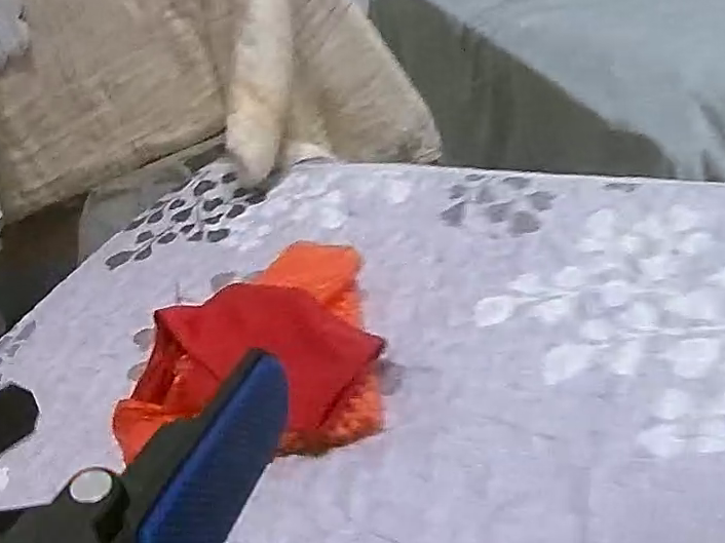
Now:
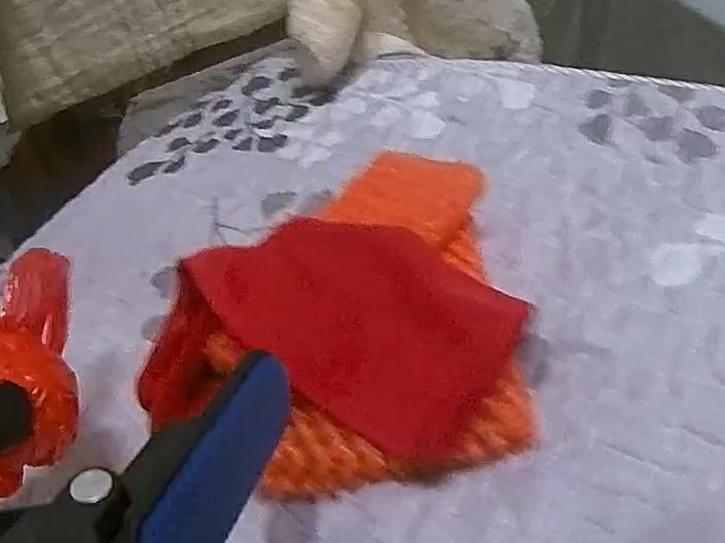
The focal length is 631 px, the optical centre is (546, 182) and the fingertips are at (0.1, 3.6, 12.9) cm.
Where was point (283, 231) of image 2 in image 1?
[224, 291]
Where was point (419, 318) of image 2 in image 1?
[309, 347]
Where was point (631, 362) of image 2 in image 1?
[453, 376]
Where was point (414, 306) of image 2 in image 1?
[306, 340]
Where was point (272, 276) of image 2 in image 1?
[217, 321]
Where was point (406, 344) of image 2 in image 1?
[300, 364]
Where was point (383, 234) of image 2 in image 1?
[287, 293]
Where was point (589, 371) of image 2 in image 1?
[425, 383]
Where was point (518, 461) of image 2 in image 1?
[373, 438]
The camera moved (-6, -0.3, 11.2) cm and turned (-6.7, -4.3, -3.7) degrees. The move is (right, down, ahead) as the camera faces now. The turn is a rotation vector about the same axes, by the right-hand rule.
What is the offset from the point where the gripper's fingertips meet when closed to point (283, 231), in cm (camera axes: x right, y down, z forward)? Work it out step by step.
In image 1: (224, 291)
Lens distortion: too large to triangulate
Estimated depth ~ 21.7 cm
Right of the camera ~ -9.6 cm
Down from the camera ~ 1.8 cm
Offset = (right, down, depth) - fingertips = (-9.6, 1.8, 21.7) - (0.1, 3.6, 12.9) = (-9.7, -1.8, 8.8) cm
Is that point where the fingertips would close? no
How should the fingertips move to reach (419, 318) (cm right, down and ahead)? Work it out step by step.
In image 1: (309, 347)
Lens distortion: too large to triangulate
Estimated depth ~ 20.3 cm
Right of the camera ~ -4.2 cm
Down from the camera ~ 4.5 cm
Offset = (right, down, depth) - fingertips = (-4.2, 4.5, 20.3) - (0.1, 3.6, 12.9) = (-4.3, 0.9, 7.4) cm
Is that point where the fingertips would close? no
